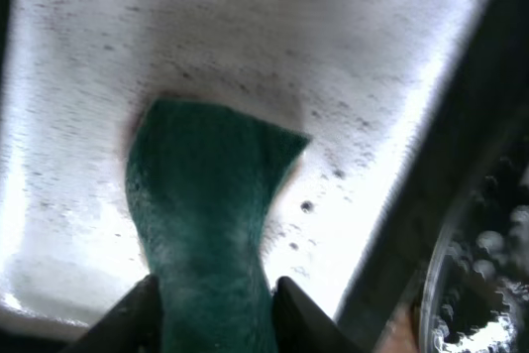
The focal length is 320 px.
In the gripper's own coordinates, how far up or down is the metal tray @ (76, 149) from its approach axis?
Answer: 24 millimetres up
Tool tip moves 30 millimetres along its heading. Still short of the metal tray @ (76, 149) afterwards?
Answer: Yes
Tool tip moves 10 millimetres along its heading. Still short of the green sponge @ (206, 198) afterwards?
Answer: Yes
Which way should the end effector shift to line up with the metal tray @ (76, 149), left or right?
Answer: left
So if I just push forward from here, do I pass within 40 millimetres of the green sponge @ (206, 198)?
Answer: Yes
